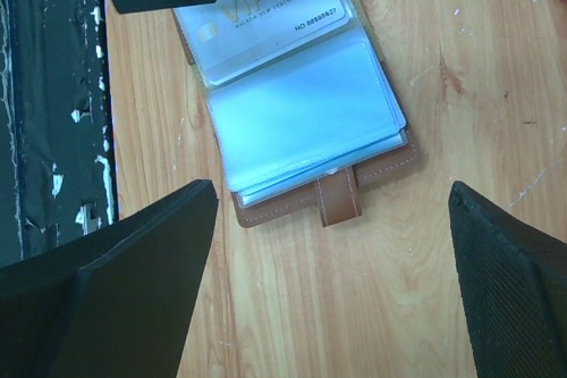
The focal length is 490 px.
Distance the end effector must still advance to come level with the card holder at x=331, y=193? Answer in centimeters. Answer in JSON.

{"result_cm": 5.4}

